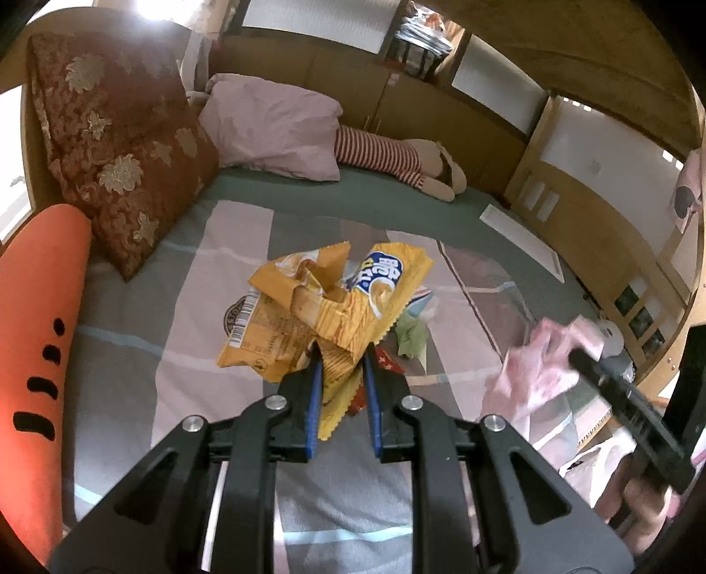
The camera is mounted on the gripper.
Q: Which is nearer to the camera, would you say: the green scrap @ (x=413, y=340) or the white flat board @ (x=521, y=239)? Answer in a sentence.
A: The green scrap is closer to the camera.
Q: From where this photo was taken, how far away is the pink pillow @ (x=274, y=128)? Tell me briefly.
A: Around 70.5 cm.
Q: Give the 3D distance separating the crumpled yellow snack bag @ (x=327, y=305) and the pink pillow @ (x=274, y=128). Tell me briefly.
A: Around 78.6 cm.
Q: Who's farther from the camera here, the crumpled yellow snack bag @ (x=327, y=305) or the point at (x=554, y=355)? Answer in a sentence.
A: The point at (x=554, y=355) lies farther out.
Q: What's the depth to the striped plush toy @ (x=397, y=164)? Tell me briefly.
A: Around 100.5 cm.
